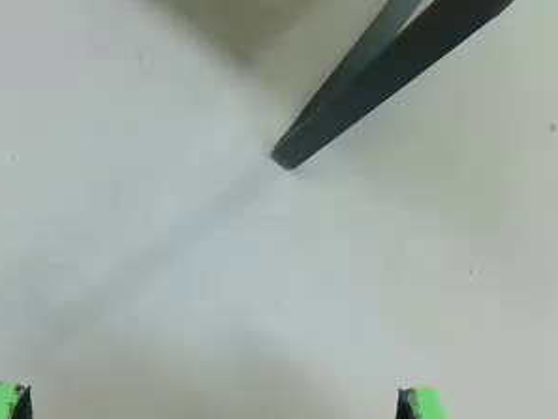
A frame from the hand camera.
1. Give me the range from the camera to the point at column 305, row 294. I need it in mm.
About 267 mm.
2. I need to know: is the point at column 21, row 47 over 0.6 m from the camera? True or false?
false
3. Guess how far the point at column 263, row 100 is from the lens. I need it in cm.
I'd say 27.3 cm.
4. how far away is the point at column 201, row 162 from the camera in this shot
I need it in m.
Its depth is about 0.263 m.
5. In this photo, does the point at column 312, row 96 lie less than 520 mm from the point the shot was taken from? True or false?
true
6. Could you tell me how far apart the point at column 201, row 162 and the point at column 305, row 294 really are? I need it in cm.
Around 6.6 cm, point to point.
